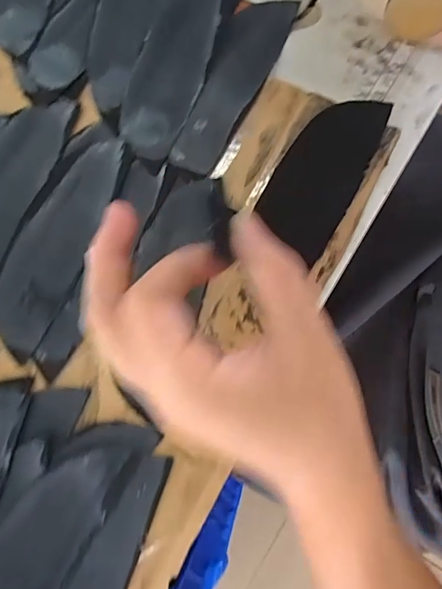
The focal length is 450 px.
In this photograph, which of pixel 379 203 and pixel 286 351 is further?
pixel 379 203

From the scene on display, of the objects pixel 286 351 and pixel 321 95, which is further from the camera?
pixel 321 95

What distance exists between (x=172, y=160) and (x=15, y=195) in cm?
10.2

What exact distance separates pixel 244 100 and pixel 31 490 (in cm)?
26.7

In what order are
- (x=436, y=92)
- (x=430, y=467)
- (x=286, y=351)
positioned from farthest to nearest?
(x=430, y=467) → (x=436, y=92) → (x=286, y=351)

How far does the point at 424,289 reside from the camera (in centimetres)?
42.3

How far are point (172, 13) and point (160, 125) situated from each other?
80mm

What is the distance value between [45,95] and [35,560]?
27.9cm

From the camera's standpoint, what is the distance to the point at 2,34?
1.016 feet

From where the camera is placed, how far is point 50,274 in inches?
11.73

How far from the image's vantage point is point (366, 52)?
28.5 cm

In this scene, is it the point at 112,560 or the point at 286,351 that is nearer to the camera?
the point at 286,351

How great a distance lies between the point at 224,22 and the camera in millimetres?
294

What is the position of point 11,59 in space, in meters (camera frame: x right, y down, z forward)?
(-0.140, -0.162, 0.310)

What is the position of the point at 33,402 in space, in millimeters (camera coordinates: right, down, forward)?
(-107, 60, 295)

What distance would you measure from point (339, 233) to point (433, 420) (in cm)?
21.7

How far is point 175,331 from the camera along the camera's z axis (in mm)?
165

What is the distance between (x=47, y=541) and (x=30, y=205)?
7.69 inches

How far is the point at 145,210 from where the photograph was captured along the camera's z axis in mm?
293

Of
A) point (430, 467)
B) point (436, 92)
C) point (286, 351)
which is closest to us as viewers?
point (286, 351)

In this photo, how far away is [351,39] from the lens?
28.7 cm

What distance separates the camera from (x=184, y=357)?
16.3cm

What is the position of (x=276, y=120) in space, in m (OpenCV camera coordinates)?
(0.038, -0.117, 0.283)
